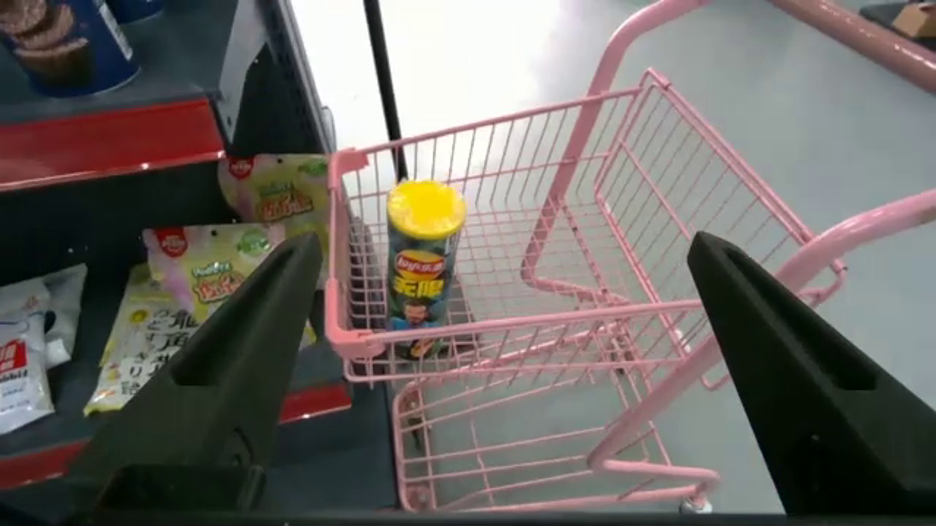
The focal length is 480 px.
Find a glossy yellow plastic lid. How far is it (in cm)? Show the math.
Pixel: (424, 202)
Endpoints: (388, 210), (465, 210)
Span in pixels = 465 - 388 = 77 px
True span ≈ 6.6 cm
Depth = focal length · true span / span in pixels = 480 · 6.6 / 77 = 41.1 cm
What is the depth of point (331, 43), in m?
2.350
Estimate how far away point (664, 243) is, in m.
1.438
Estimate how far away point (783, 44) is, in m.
2.439
